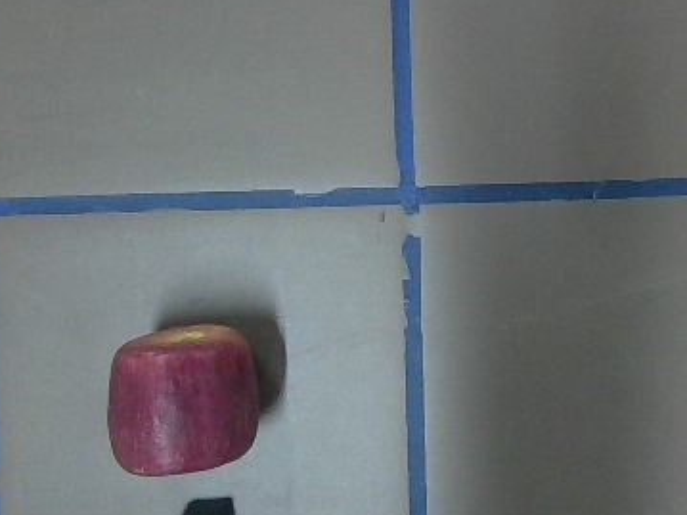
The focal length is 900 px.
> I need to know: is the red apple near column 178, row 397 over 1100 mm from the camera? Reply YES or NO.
NO
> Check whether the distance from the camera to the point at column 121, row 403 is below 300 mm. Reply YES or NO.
NO
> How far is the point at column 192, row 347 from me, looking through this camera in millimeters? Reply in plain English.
Somewhere near 461 mm.
